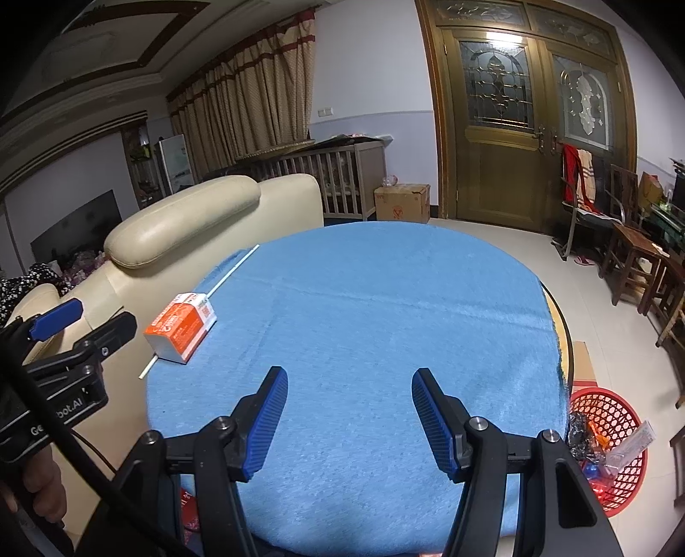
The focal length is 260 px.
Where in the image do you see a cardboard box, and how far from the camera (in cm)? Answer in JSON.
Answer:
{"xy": [402, 201], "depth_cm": 225.9}

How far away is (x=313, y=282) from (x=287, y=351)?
0.717 feet

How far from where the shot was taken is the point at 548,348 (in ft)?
1.112

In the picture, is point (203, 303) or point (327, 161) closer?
point (203, 303)

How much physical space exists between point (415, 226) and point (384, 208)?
163.0 centimetres

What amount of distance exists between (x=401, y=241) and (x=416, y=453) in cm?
59.5

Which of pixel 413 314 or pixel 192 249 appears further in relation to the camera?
pixel 192 249

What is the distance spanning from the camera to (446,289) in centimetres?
51.8

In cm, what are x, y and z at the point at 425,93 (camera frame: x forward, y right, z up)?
(182.5, 74.5, 195.8)

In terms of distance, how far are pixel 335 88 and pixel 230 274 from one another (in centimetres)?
260.9

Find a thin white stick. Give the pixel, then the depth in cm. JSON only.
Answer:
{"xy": [232, 270], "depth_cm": 67.4}

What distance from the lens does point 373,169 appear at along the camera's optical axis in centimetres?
219.4

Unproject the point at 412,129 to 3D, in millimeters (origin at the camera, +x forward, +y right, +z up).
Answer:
(2106, 647, 1673)

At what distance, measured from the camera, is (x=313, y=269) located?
25.41 inches

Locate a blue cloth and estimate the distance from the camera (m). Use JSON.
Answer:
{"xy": [376, 309], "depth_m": 0.493}

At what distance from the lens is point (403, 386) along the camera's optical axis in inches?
13.44

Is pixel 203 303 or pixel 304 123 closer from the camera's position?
pixel 203 303

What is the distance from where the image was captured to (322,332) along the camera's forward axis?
1.458 ft

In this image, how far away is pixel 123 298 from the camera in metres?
0.466

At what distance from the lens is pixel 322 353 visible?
1.329ft

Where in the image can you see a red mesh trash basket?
(616, 441)
